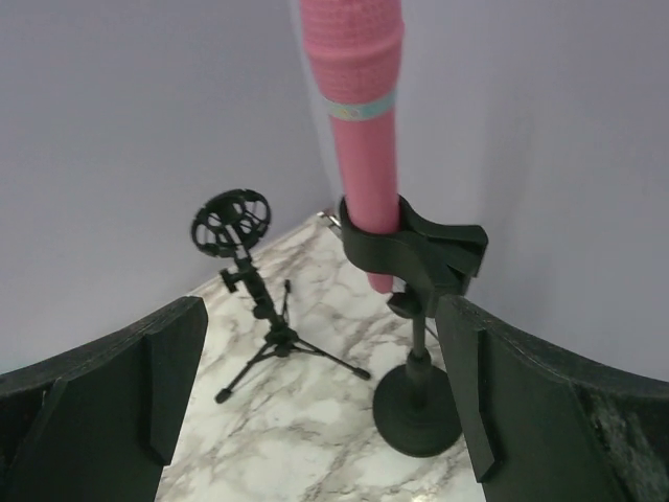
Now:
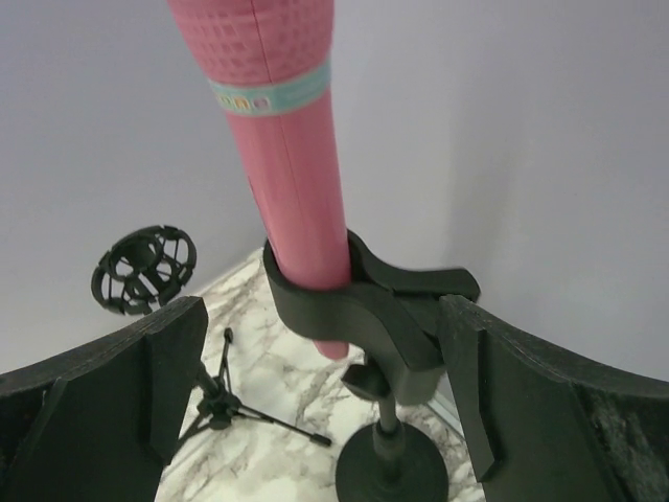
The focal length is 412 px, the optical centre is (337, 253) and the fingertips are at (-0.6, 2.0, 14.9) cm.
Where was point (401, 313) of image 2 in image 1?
[433, 252]
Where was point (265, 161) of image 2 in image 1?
[353, 149]
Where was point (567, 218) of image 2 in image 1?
[573, 196]
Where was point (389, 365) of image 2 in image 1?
[422, 290]
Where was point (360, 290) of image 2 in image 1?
[404, 235]
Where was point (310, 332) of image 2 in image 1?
[367, 265]
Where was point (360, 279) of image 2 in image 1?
[405, 228]
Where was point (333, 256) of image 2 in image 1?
[388, 213]
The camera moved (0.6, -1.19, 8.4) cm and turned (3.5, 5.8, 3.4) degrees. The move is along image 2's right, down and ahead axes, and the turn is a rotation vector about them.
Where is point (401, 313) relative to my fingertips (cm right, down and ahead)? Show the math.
In image 1: (433, 252)
Lens distortion: small
Corrected for the turn = (433, 252) rotated by (-3.5, -5.8, -3.4) degrees = (391, 273)
Shift in y = 273 - 313 = -40 px
Pixels from centre = 273 - 253 = 20 px
Depth = (focal length * move down - pixels from centre * move ahead) / shift = (412 * (-1.19) - 20 * 8.4) / (-40) = (-490.28 - 168) / (-40) = -658.28 / (-40) = 16.5 cm
Right of the camera = (x - centre x) * depth / focal length = (401 - 337) * 16.5 / 412 = 2.6 cm
Down from the camera = (y - centre y) * depth / focal length = (313 - 253) * 16.5 / 412 = 2.4 cm
Offset = (right, down, depth) - fingertips = (2.6, 2.4, 16.5) - (-0.6, 2.0, 14.9) = (3.2, 0.4, 1.6) cm
If I closed now, would that point be between the fingertips? maybe
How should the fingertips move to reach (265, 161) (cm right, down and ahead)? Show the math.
In image 1: (353, 149)
Lens distortion: small
Corrected for the turn = (353, 149) rotated by (-3.5, -5.8, -3.4) degrees = (306, 176)
Shift in x = 306 - 265 = 41 px
Pixels from centre = 306 - 337 = -31 px
Depth = (focal length * move right - pixels from centre * move ahead) / shift = (412 * 0.6 - (-31) * 8.4) / 41 = (247.2 - (-260.4)) / 41 = 507.6 / 41 = 12.4 cm
Right of the camera = (x - centre x) * depth / focal length = (265 - 337) * 12.4 / 412 = -2.2 cm
Down from the camera = (y - centre y) * depth / focal length = (161 - 253) * 12.4 / 412 = -2.8 cm
Offset = (right, down, depth) - fingertips = (-2.2, -2.8, 12.4) - (-0.6, 2.0, 14.9) = (-1.6, -4.8, -2.5) cm
If I closed now, would that point be between the fingertips? no
